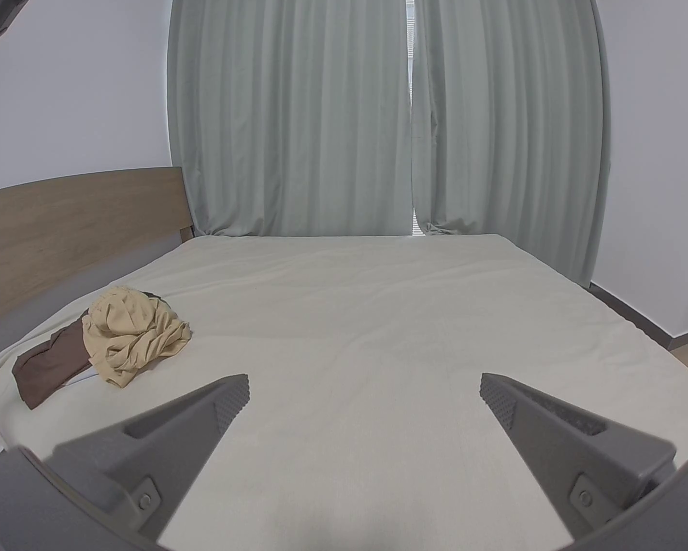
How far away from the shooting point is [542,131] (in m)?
1.023

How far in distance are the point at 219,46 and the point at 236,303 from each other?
1.542m

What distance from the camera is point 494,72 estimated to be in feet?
3.180

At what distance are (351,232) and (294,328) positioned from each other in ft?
3.164

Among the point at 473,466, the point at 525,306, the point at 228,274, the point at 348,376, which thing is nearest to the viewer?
the point at 473,466

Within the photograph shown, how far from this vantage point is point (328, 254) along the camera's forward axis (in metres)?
1.144

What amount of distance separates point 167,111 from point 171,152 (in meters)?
0.271

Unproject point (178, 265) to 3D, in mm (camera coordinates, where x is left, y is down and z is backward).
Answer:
(784, -35, -1074)

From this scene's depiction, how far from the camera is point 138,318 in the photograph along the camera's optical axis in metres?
0.517

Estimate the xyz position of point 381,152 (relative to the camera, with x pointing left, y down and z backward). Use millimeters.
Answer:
(-199, -672, -1261)

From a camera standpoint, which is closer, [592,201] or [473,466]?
[473,466]

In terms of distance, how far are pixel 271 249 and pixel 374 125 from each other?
2.823 feet

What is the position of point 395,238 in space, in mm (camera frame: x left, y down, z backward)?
(-286, -203, -1350)

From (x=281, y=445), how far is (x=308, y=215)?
4.274 feet

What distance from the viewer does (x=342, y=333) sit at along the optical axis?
23.47 inches

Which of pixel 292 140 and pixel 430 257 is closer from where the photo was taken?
pixel 430 257

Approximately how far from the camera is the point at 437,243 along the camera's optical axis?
124.6 cm

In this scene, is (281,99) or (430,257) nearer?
(430,257)

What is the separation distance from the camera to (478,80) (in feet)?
3.237

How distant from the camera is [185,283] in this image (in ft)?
2.887

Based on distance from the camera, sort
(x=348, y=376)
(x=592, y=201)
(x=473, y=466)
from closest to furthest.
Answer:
1. (x=473, y=466)
2. (x=348, y=376)
3. (x=592, y=201)

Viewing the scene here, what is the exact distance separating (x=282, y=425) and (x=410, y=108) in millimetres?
1445

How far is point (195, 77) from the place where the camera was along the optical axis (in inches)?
44.86
